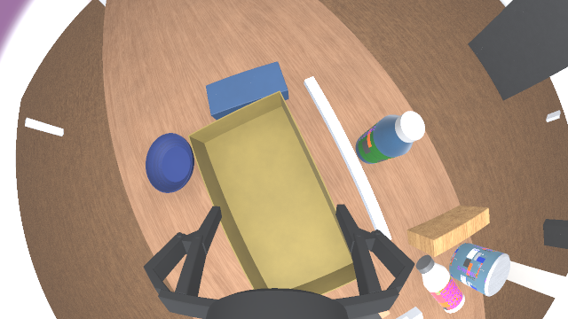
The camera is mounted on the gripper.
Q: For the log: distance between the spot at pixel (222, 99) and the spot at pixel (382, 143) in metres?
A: 0.230
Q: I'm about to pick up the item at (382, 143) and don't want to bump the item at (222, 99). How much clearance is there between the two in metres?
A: 0.126
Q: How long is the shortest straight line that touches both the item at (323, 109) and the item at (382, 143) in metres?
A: 0.006
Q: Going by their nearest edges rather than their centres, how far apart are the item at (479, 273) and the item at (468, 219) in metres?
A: 0.052
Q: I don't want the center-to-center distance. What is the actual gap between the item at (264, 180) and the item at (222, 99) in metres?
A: 0.007
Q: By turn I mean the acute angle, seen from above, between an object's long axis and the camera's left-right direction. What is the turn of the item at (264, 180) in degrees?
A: 66
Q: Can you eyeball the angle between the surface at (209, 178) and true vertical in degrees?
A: 0
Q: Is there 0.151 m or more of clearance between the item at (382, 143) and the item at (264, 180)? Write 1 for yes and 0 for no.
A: 0
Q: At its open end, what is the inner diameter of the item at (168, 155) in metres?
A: 0.094
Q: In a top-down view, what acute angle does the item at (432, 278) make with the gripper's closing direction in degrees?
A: 48
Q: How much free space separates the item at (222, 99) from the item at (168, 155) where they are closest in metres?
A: 0.056
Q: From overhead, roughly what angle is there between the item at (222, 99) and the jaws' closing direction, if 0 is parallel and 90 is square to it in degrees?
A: 15
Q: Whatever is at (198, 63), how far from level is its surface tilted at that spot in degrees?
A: 0
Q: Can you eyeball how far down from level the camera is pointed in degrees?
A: 82
